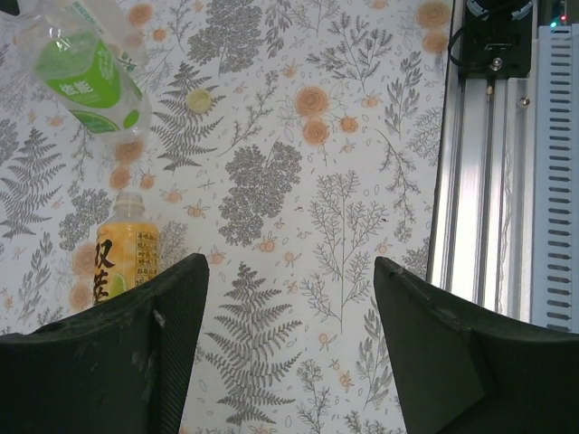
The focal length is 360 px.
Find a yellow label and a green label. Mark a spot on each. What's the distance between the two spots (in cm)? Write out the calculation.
Yellow label: at (128, 246), depth ≈ 35.0 cm
Green label: at (93, 88), depth ≈ 32.7 cm
Offset across the image ≈ 15.1 cm
Depth offset = 35.0 - 32.7 = 2.3 cm
Straight-line distance = √(offset across the image² + depth offset²) = √(15.1² + 2.3²) = 15.3 cm
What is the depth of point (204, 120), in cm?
44.2
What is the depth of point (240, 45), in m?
0.463
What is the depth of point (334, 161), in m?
0.396
